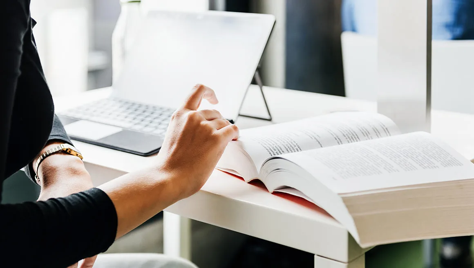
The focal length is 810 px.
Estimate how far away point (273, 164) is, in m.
0.975
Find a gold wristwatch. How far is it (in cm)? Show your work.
Position in the image: (54, 151)
Endpoints: (35, 166), (74, 146)
Size in pixels = sqrt((74 - 35)**2 + (166 - 146)**2) = 44 px
Real size ~ 6.1 cm
Depth = focal length * real size / size in pixels = 810 * 6.1 / 44 = 112.3 cm
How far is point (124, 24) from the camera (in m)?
1.478
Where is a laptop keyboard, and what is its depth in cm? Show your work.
Position in the image: (125, 115)
Endpoints: (61, 113), (168, 121)
Size in pixels = sqrt((168 - 61)**2 + (121 - 113)**2) = 107 px
Real size ~ 17.4 cm
Depth = focal length * real size / size in pixels = 810 * 17.4 / 107 = 131.7 cm
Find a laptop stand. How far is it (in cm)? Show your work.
Position in the image: (261, 87)
Endpoints: (258, 68), (260, 119)
Size in pixels = sqrt((260 - 258)**2 + (119 - 68)**2) = 51 px
Real size ~ 8.7 cm
Depth = focal length * real size / size in pixels = 810 * 8.7 / 51 = 138.2 cm
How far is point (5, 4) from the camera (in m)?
0.867
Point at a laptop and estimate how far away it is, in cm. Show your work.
Position in the image: (174, 77)
Endpoints: (75, 139), (270, 14)
Size in pixels = sqrt((270 - 75)**2 + (139 - 14)**2) = 232 px
Real size ~ 38.4 cm
Depth = focal length * real size / size in pixels = 810 * 38.4 / 232 = 134.1 cm
